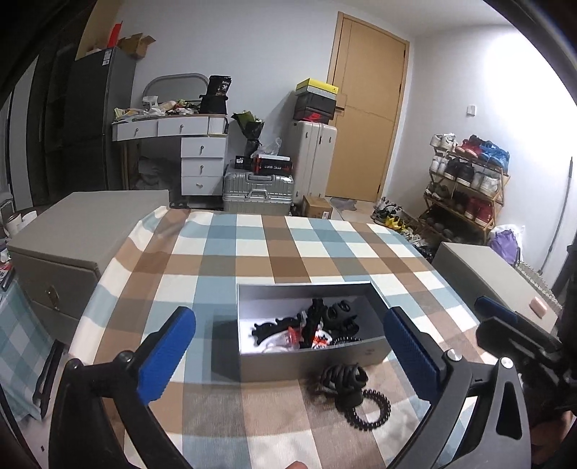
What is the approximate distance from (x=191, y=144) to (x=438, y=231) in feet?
6.355

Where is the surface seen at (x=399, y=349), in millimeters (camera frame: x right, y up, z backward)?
(51, -47, -85)

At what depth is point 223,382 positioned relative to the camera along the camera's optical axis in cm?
20.0

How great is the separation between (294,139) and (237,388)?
5.808 feet

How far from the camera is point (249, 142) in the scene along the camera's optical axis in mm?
1751

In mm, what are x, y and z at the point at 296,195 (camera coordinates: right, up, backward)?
(63, 402, -1711)

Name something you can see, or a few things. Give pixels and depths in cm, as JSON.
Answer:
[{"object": "counter", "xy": [252, 253], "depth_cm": 43.0}, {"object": "grey open box", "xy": [310, 357], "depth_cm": 19.4}]

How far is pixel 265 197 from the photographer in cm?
146.0

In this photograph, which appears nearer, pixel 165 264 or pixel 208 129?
pixel 165 264

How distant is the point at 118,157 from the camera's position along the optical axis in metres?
1.356

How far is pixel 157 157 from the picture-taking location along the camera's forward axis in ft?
5.429

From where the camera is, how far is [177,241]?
1.364 ft

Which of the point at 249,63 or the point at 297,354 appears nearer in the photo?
the point at 297,354

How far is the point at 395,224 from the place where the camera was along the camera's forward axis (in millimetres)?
1666

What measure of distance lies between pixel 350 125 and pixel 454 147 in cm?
111.6

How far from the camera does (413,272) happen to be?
1.484ft

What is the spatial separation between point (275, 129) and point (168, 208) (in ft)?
5.547

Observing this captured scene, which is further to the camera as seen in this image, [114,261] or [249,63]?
[249,63]
